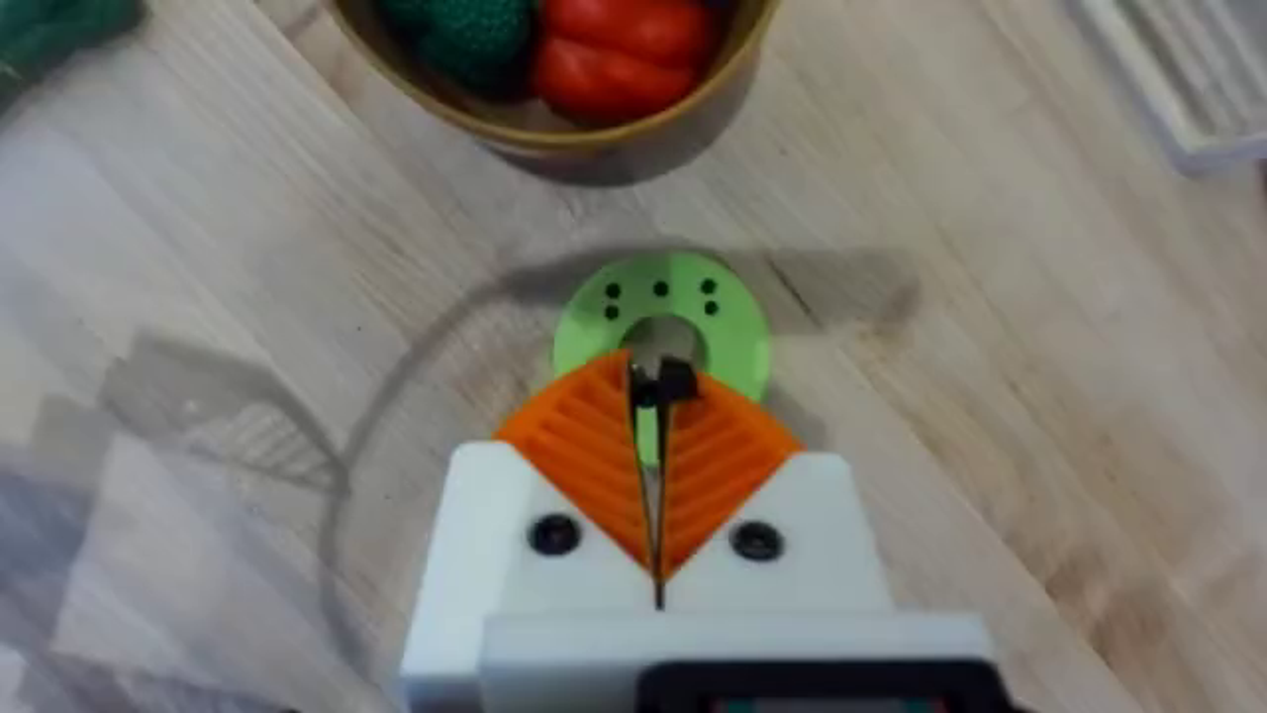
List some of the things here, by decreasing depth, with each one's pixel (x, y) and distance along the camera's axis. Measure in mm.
- white plastic tray: [1198, 68]; 294 mm
- green ring: [733, 329]; 291 mm
- brown bowl: [529, 127]; 290 mm
- red bell pepper: [596, 60]; 240 mm

